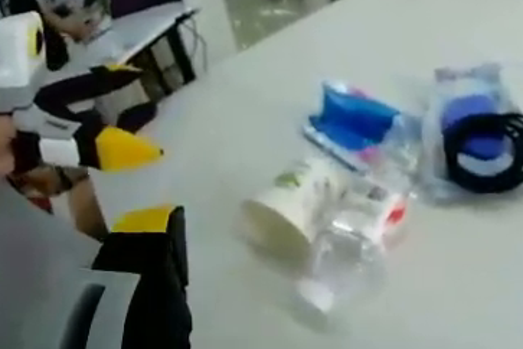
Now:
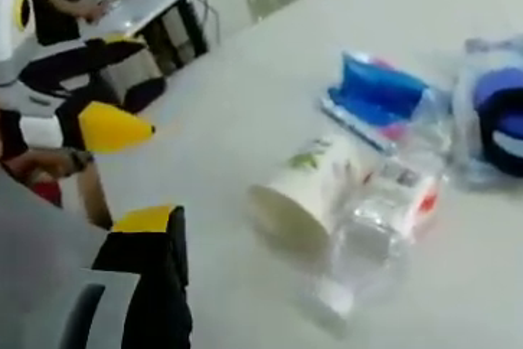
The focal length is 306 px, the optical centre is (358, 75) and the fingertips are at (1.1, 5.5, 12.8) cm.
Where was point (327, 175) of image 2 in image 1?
[308, 191]
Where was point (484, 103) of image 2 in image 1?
[451, 127]
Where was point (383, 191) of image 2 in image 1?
[357, 205]
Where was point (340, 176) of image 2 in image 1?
[320, 193]
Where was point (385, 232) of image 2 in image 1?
[357, 240]
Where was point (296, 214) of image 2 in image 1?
[281, 225]
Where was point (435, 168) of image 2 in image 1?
[403, 186]
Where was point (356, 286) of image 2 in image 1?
[335, 287]
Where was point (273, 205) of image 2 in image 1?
[261, 218]
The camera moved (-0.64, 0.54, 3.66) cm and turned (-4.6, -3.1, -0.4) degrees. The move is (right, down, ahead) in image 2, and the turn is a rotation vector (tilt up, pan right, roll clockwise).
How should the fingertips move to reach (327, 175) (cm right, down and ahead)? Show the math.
Match in image 1: (308, 191)
Lens distortion: too large to triangulate
Depth: about 21.1 cm
Right of the camera: about -2.2 cm
Down from the camera: about 7.1 cm
From the fingertips = (right, down, depth) - fingertips = (-2.2, 7.1, 21.1) - (1.1, 5.5, 12.8) = (-3.3, 1.6, 8.3) cm
Is that point where the fingertips would close? no
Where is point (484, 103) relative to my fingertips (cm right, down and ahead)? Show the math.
Match in image 1: (451, 127)
Lens distortion: too large to triangulate
Depth: about 28.6 cm
Right of the camera: about 12.5 cm
Down from the camera: about 2.7 cm
From the fingertips = (right, down, depth) - fingertips = (12.5, 2.7, 28.6) - (1.1, 5.5, 12.8) = (11.4, -2.8, 15.8) cm
Is that point where the fingertips would close? no
